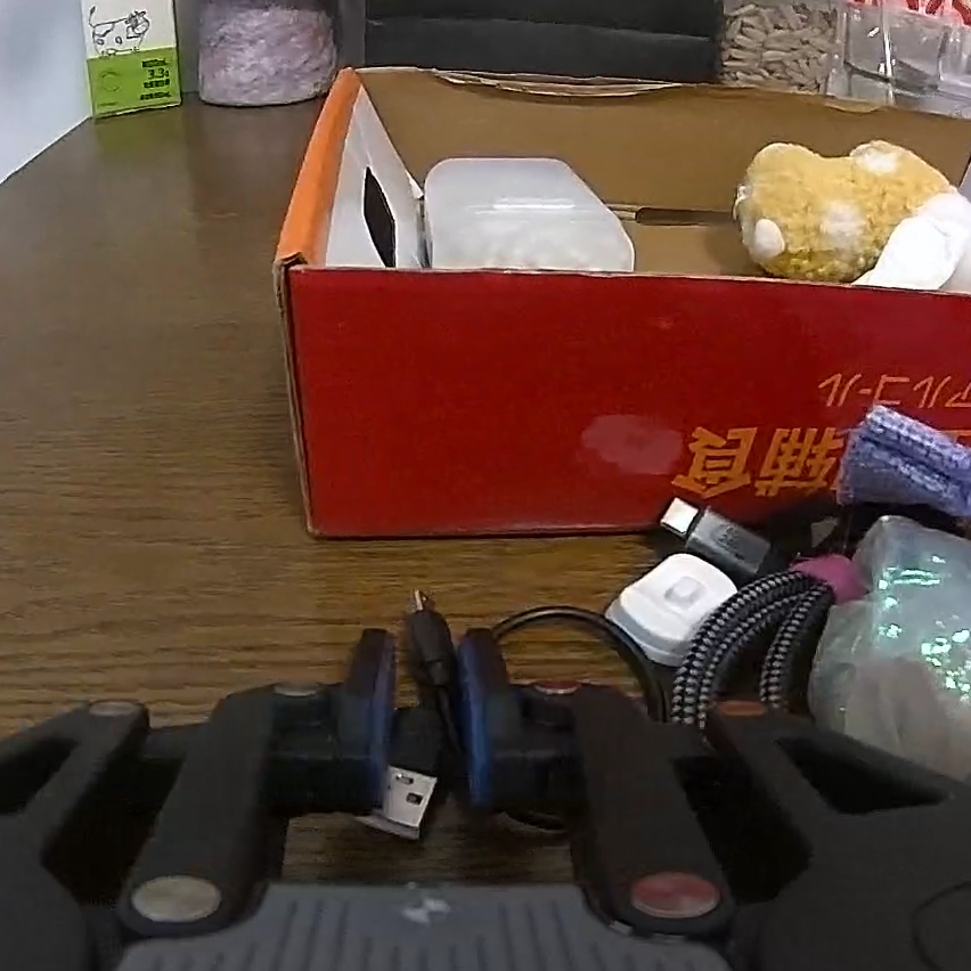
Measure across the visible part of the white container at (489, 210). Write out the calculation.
Actual size ≈ 6.6 cm
Edge pixels: (424, 212), (615, 216)
Size in pixels = √((615 - 424)² + (216 - 212)²) = 191 px
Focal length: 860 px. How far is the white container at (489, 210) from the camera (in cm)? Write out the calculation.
Depth = focal length · actual size / size in pixels = 860 · 6.6 / 191 = 29.7 cm
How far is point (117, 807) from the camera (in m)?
0.079
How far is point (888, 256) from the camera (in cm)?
26.6
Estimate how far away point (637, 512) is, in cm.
20.3
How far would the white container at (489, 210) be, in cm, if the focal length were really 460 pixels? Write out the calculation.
Depth = focal length · actual size / size in pixels = 460 · 6.6 / 191 = 15.9 cm
